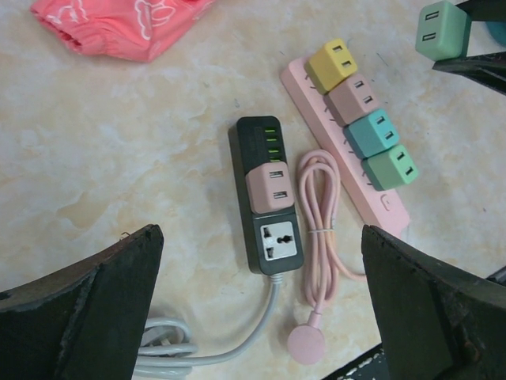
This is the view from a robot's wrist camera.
Q1. Left or right: where is the yellow charger relative to the jaws? Reply in plain English.
A1. That's right.

Q2. distance from camera to the pink power strip, in cm? Reply in plain English.
A2. Roughly 38.8 cm from the viewpoint.

Q3. How much does the wrist need to advance for the fingertips to be even with the yellow charger, in cm? Reply in plain English.
A3. Around 24.0 cm to go.

Q4. What is the lateral distance, with direction, from the gripper tips to the pink power strip, in cm? Reply in plain English.
A4. I'd say 13.5 cm to the right.

